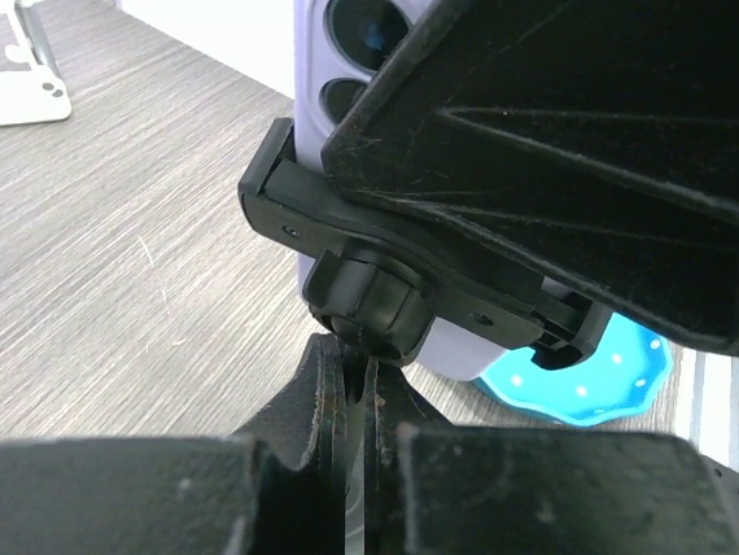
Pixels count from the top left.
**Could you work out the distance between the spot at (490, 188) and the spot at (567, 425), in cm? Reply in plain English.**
Going straight from the spot at (490, 188) to the spot at (567, 425) covers 28.6 centimeters.

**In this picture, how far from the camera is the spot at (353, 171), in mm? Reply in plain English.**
In camera coordinates, the spot at (353, 171) has a depth of 101 millimeters.

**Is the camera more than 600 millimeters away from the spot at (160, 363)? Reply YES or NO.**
NO

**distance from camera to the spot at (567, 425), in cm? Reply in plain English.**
Measured from the camera, the spot at (567, 425) is 32.6 centimeters away.

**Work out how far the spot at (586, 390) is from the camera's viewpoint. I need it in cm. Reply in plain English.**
In this image, the depth of the spot at (586, 390) is roughly 35.2 centimeters.

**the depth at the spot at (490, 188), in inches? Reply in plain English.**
In camera coordinates, the spot at (490, 188) has a depth of 3.4 inches.

